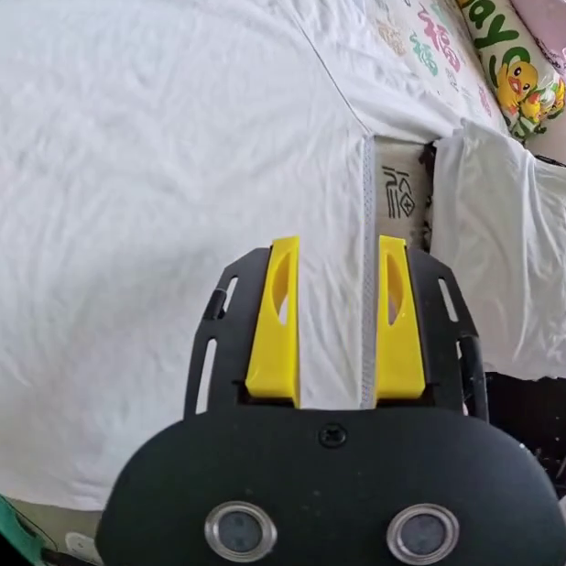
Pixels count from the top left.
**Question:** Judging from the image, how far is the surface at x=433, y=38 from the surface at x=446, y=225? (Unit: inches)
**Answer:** 23.8

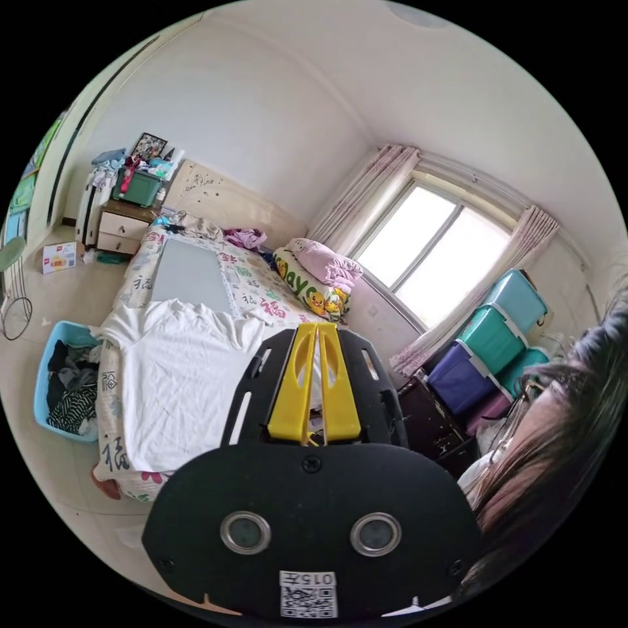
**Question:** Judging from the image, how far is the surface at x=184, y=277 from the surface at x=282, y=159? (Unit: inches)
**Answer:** 82.8

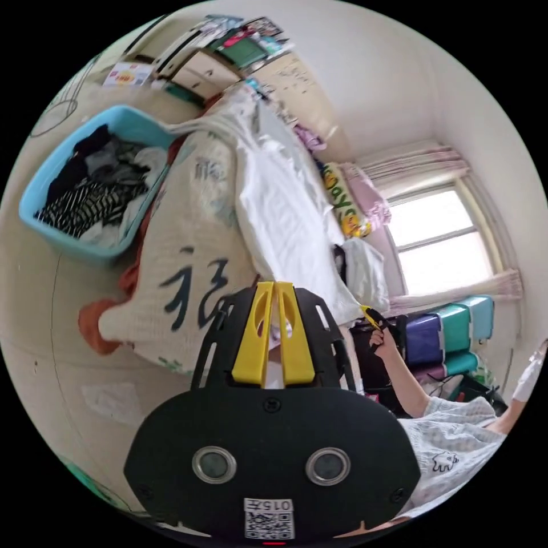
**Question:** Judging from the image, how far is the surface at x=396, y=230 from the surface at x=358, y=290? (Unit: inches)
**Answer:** 82.2

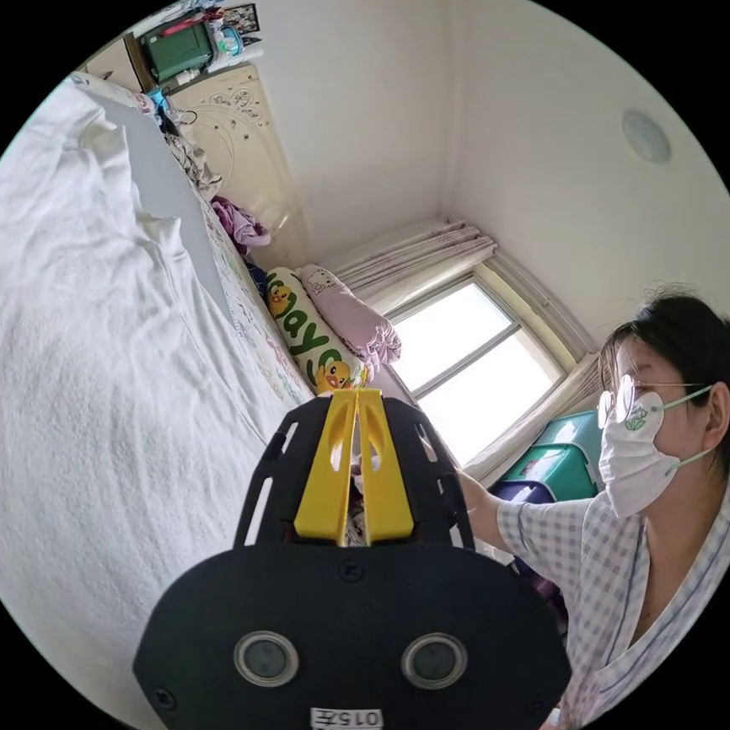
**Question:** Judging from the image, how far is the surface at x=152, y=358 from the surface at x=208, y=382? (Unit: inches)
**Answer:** 2.5

